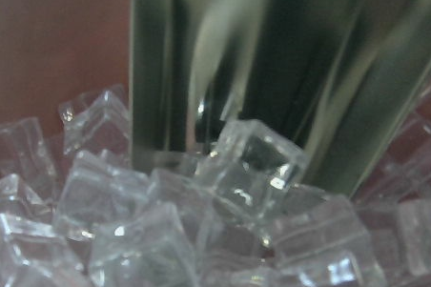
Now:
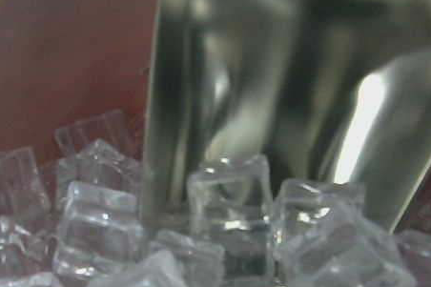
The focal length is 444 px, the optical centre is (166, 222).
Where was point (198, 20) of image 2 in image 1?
moved
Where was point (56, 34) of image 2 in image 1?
[53, 33]
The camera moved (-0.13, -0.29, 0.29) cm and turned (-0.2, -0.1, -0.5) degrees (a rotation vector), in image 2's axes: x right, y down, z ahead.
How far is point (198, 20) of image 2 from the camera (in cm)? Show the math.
In image 1: it moved, so can't triangulate
Estimated depth ≈ 12.5 cm
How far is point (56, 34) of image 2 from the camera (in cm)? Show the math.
In image 1: (53, 33)
Lens distortion: small
Corrected for the turn = (53, 33) rotated by (0.2, 0.1, 0.5) degrees = (55, 30)
Disparity in y = 30 - 34 = -4 px, too small to triangulate
Estimated depth ≈ 17.3 cm
